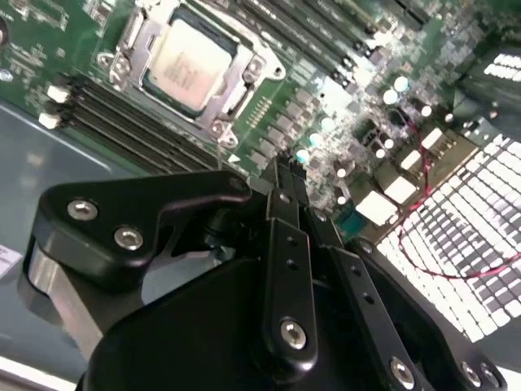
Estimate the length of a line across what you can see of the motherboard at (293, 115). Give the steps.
Actual size ≈ 28.1 cm
Opposite edges: (32, 115), (456, 115)
Apparent size = 456 - 32 = 424 px
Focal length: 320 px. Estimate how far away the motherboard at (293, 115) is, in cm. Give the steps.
Depth = focal length * actual size / apparent size = 320 * 28.1 / 424 = 21.2 cm
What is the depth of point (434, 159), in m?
0.207
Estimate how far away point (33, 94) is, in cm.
21.5
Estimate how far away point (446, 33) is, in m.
0.186
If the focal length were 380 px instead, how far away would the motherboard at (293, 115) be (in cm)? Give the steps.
Depth = focal length * actual size / apparent size = 380 * 28.1 / 424 = 25.2 cm
